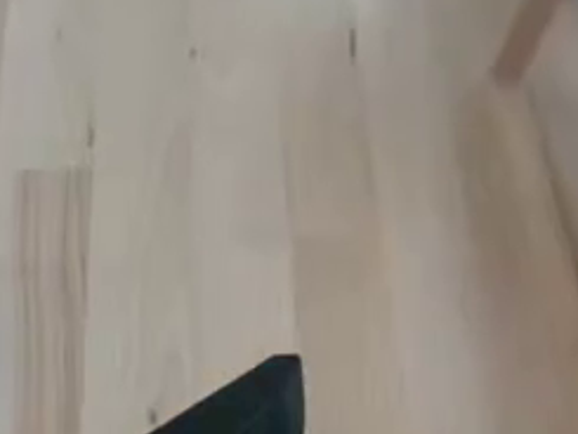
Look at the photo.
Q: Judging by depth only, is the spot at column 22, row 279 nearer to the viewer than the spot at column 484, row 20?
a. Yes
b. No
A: a. Yes
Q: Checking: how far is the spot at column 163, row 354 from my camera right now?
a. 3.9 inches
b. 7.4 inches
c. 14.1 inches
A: c. 14.1 inches
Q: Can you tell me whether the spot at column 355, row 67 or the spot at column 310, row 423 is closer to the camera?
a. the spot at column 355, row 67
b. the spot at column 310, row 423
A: b. the spot at column 310, row 423
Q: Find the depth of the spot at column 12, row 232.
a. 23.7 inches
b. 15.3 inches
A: b. 15.3 inches
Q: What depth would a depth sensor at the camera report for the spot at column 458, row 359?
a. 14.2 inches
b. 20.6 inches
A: a. 14.2 inches
